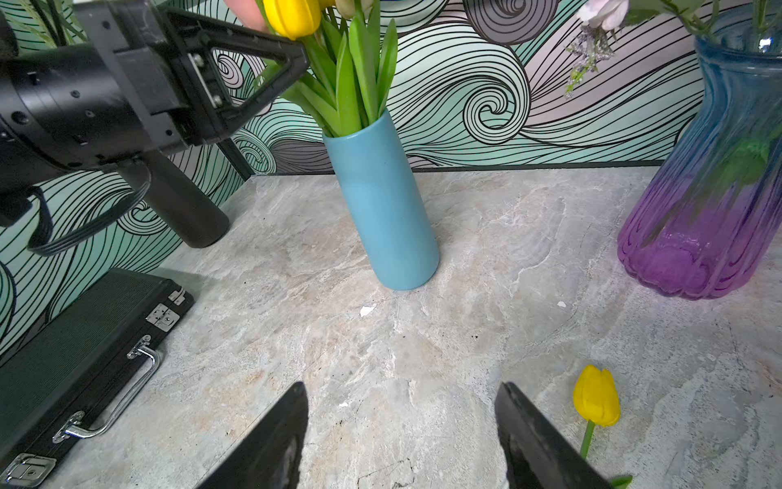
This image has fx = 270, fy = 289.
tcp to the blue vase @ [367, 157] along the approach axis, how far
Answer in centimeters. Roughly is fine.
21
tcp to the purple vase @ [701, 225] along the approach axis, how far
Answer in centimeters. Roughly is fine.
16
tcp to the yellow tulip bud @ [294, 16] along the approach axis, how far
Answer in centimeters. Roughly is fine.
16
what sideways move puts the gripper in line with the blue vase @ [367, 157]? Answer in centimeters. Roughly is fine.
3 left
